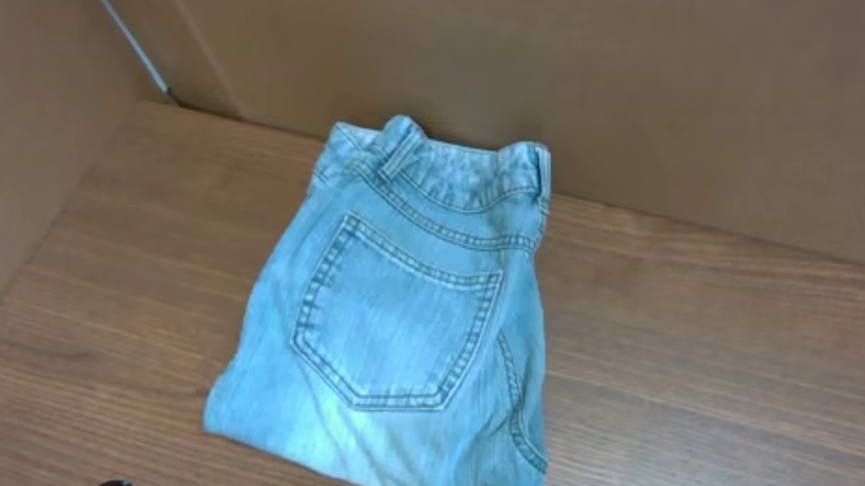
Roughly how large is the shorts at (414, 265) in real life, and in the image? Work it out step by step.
True span ≈ 27.1 cm
Endpoints: (365, 485), (441, 145)
Apparent span = √((441 − 365)² + (485 − 145)²) = 348 px
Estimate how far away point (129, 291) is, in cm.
50.5
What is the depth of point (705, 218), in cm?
50.1
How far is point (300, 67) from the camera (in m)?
0.483
